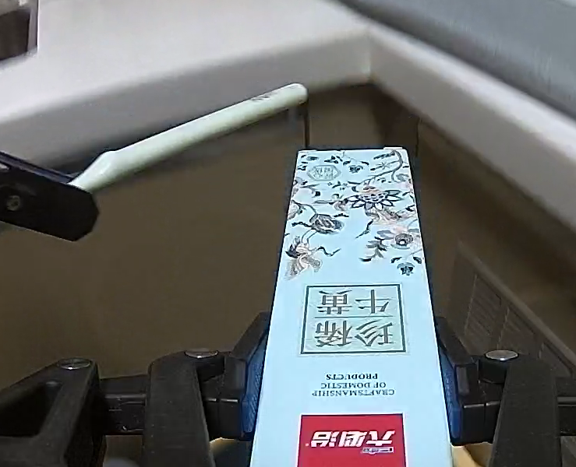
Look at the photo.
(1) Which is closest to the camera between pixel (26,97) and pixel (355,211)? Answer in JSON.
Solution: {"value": "pixel (355,211)"}
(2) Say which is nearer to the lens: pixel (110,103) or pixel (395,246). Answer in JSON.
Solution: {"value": "pixel (395,246)"}
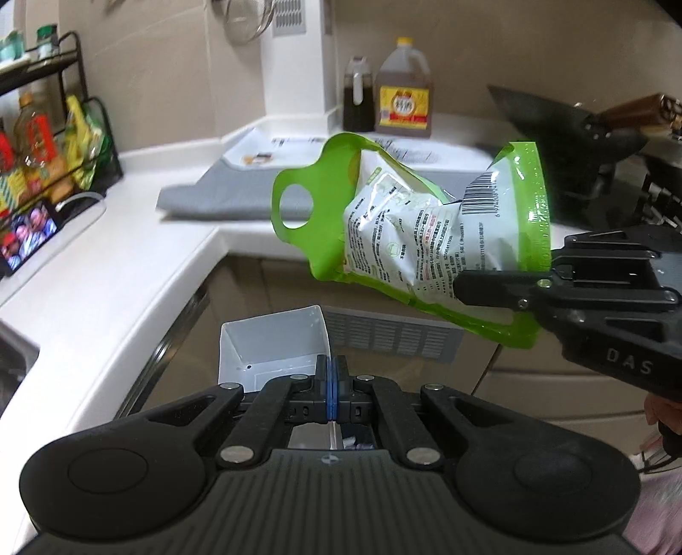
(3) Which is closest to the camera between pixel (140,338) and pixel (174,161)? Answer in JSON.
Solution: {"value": "pixel (140,338)"}
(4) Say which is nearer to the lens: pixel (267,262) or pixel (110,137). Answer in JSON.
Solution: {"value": "pixel (267,262)"}
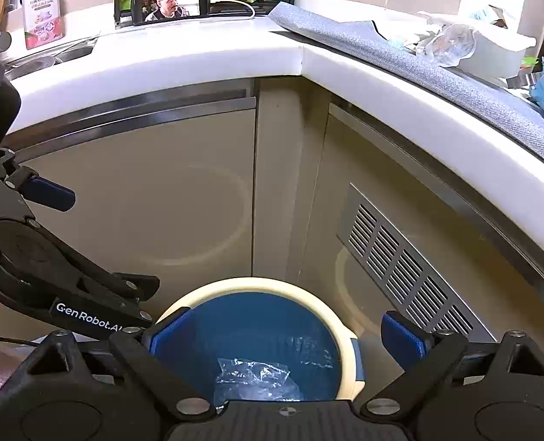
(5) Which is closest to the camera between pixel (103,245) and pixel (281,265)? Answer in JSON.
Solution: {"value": "pixel (103,245)"}
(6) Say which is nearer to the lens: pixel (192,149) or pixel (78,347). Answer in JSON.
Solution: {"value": "pixel (78,347)"}
